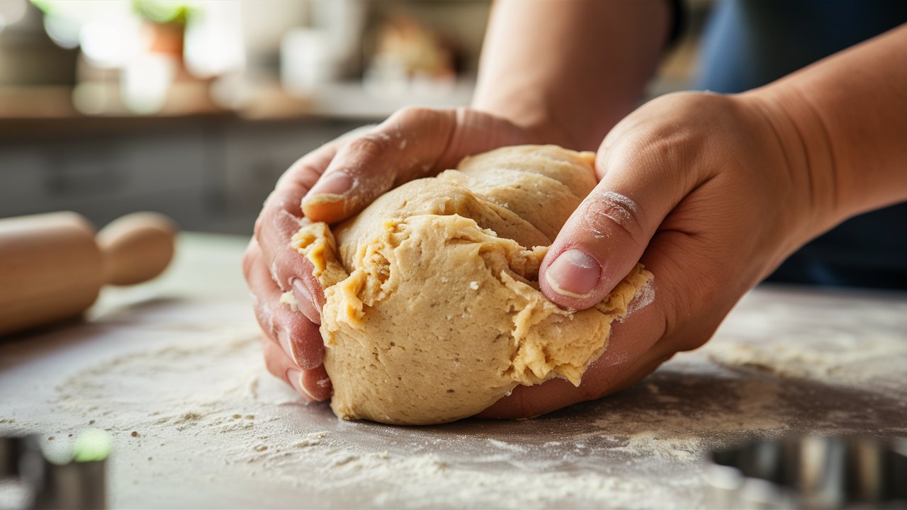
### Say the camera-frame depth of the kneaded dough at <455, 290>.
20.3 inches, roughly.

